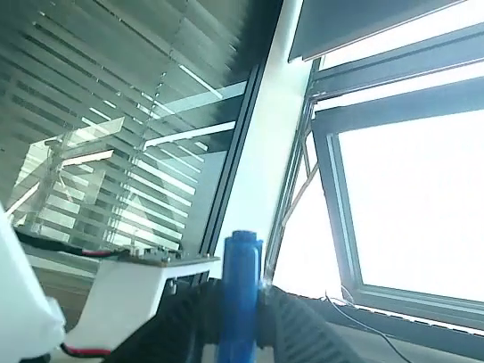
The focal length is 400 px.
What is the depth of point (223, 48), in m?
0.892
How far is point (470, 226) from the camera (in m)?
0.859
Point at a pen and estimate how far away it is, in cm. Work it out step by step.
Position in the image: (240, 259)
Edges: (220, 328), (256, 331)
Apparent size = √((256 − 220)² + (331 − 328)²) = 36 px
Physical size ≈ 1.1 cm
Depth = focal length × physical size ÷ apparent size = 400 × 1.1 ÷ 36 = 12.2 cm
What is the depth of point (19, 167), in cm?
61.4
